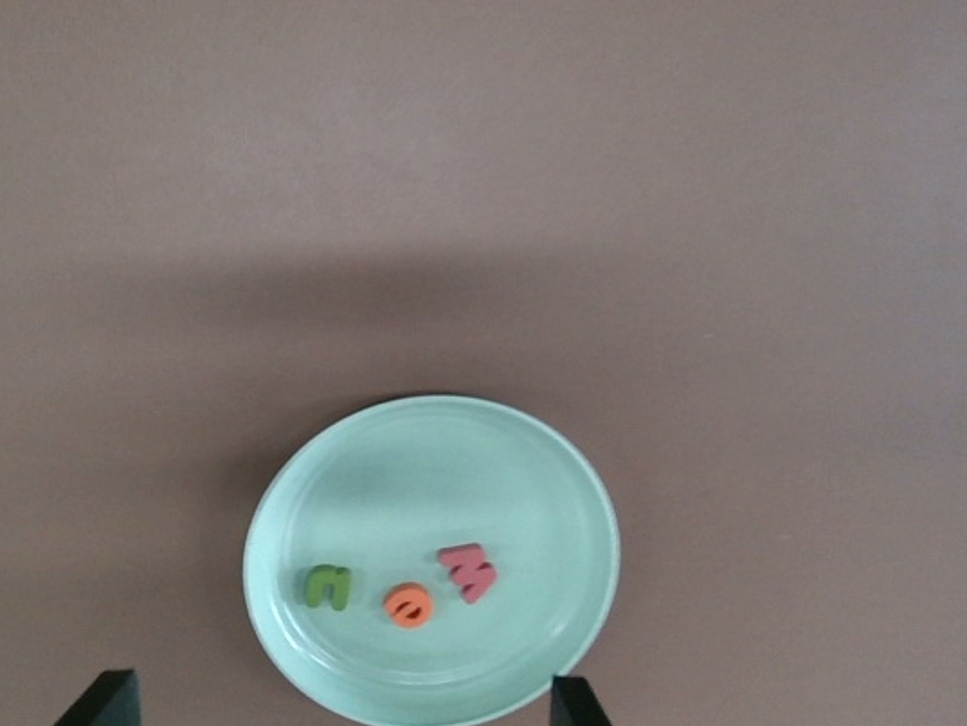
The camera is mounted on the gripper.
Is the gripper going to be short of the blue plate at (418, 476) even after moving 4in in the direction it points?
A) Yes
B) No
A
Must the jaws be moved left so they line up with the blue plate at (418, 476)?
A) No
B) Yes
A
